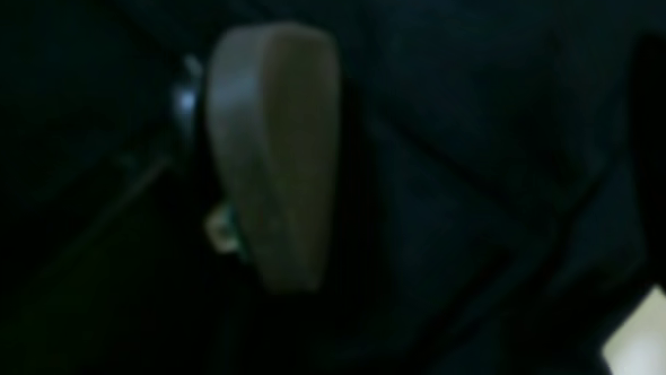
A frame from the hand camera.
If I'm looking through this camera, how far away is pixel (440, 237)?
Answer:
134 millimeters.
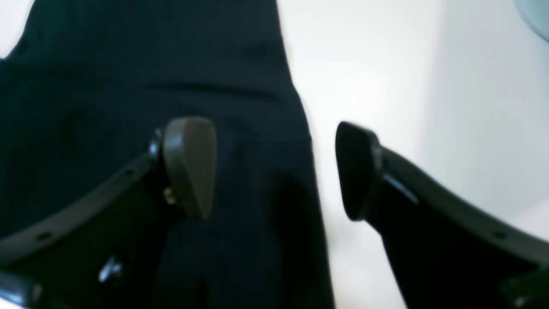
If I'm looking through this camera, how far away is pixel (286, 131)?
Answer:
170 millimeters.
